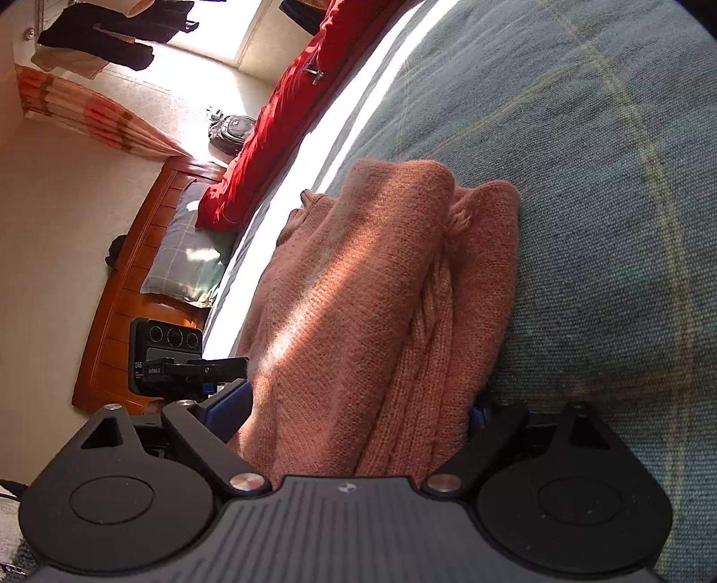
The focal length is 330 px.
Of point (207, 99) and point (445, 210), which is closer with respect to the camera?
point (445, 210)

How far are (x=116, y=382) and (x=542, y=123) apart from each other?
1.623 meters

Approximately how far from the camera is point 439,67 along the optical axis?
8.71 inches

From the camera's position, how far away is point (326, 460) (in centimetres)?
10.5

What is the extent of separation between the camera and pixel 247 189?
109.5cm

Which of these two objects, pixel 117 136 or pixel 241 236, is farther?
pixel 117 136

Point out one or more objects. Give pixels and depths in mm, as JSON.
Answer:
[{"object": "checked pillow", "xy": [184, 260], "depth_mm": 1369}, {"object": "red quilt", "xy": [269, 135], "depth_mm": 855}, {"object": "wooden headboard", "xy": [117, 314], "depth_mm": 1295}, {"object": "bedspread", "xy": [605, 202], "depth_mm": 86}]

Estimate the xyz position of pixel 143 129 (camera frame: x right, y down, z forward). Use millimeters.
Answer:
(-1173, -1032, 1445)

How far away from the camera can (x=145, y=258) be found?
4.653 ft

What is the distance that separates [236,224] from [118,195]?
0.865 metres

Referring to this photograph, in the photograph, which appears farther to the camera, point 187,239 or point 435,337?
point 187,239

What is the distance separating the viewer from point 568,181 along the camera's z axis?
102 mm

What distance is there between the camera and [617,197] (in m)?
0.082

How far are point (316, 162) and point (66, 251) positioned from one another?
62.41 inches

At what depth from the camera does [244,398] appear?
0.416 ft

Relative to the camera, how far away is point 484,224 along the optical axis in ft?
0.382

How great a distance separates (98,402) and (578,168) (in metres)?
1.678

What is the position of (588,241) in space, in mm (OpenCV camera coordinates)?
(82, -23, 92)
